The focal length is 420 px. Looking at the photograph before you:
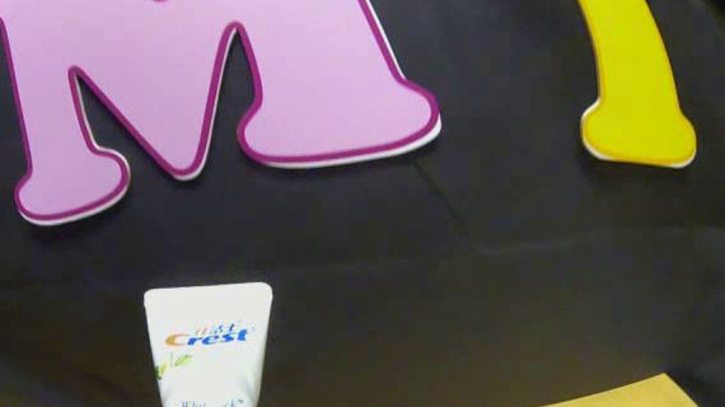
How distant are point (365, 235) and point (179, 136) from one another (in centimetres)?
16.7

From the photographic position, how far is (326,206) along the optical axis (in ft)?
1.036

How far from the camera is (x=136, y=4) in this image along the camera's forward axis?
0.845 feet

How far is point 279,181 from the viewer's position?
0.306 m

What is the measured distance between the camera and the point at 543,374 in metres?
0.394

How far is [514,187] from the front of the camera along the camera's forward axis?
13.14 inches

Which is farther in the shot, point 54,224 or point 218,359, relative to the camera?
point 54,224

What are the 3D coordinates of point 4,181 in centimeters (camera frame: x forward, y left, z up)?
(26.2, 30.9, 4.1)

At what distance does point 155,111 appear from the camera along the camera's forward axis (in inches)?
10.83

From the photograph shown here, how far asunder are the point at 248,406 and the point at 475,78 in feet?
0.996

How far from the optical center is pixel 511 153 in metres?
0.328

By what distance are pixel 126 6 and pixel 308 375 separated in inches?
16.36

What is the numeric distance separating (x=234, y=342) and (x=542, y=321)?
0.343m

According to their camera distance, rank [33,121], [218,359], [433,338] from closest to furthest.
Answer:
[218,359] < [33,121] < [433,338]

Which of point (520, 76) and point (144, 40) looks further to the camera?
point (520, 76)

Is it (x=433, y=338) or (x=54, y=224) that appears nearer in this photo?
(x=54, y=224)

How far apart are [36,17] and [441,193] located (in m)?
0.381

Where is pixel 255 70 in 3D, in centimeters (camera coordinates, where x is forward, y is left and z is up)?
(28.4, 7.0, 11.4)

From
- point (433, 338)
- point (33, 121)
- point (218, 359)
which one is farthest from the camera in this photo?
point (433, 338)

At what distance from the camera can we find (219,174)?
0.975 ft

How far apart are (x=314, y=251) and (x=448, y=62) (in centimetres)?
20.5

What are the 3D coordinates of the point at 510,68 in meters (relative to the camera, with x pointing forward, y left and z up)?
(0.313, -0.134, 0.130)

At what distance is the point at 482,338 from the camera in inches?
14.60
